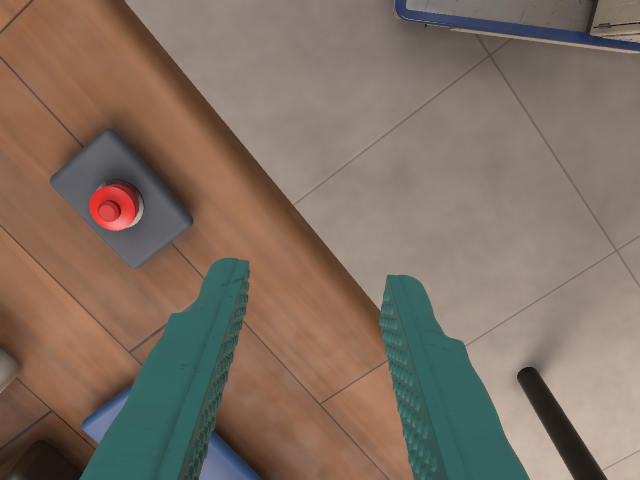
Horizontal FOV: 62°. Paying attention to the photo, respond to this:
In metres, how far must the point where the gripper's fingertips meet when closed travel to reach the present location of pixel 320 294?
0.237

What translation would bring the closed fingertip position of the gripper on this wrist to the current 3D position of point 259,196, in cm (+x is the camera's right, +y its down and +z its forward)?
(-4.2, -4.7, 21.3)

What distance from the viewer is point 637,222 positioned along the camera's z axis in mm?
1232

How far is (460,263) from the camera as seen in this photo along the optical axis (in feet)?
4.181

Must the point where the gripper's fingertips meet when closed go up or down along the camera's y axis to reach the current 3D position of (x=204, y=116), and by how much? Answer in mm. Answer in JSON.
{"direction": "up", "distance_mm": 101}

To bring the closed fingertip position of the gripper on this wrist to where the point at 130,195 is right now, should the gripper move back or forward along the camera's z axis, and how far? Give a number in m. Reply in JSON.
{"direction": "forward", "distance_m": 0.184}

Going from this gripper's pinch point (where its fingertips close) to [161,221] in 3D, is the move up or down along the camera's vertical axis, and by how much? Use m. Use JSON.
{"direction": "up", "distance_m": 0.029}

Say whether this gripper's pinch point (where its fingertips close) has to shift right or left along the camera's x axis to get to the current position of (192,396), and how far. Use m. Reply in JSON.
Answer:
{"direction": "left", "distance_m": 0.022}

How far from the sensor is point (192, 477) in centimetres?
9.0

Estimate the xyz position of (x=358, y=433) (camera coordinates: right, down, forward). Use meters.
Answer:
(0.032, 0.161, 0.444)

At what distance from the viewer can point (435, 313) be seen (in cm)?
131.9

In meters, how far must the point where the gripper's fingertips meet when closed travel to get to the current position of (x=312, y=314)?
0.245

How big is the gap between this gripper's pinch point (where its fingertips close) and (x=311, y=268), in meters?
0.229

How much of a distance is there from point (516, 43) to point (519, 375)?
798 mm

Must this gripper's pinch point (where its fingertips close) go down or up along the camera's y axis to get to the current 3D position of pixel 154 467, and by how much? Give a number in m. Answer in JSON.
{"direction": "down", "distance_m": 0.019}

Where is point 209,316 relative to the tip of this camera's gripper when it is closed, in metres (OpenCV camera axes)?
(-0.025, 0.002, -0.041)

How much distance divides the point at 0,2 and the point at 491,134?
101.8 centimetres

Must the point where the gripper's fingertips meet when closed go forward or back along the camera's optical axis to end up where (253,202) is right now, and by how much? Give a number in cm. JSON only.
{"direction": "forward", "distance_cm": 21.3}

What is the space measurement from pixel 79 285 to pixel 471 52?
97.0 centimetres

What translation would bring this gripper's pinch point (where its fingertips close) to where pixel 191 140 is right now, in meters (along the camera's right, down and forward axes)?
(-0.087, -0.084, 0.200)
